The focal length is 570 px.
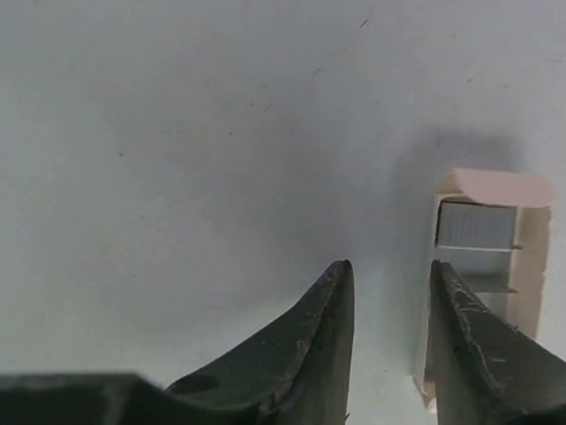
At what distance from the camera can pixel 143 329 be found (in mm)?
149

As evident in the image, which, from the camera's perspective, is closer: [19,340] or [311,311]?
[311,311]

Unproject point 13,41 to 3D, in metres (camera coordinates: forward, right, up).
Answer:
(0.137, -0.058, 0.037)

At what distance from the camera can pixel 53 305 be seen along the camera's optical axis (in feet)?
0.48

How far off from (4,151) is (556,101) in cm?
14.4

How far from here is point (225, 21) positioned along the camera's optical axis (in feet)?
0.47

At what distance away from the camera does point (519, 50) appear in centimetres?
15.4

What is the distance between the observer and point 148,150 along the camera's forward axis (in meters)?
0.14

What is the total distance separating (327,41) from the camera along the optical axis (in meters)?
0.15

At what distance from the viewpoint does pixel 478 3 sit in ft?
0.49

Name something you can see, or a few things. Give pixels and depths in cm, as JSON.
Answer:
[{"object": "table", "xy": [97, 88], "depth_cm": 14.1}, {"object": "small pale stapler", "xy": [529, 268], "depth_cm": 15.2}]

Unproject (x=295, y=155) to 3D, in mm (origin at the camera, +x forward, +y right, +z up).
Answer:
(149, 4, 15)

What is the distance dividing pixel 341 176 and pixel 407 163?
0.062 ft

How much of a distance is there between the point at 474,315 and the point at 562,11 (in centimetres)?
10.6

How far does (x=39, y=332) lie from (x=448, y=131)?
11.4cm

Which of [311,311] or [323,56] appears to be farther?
[323,56]

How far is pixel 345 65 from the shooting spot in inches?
5.81
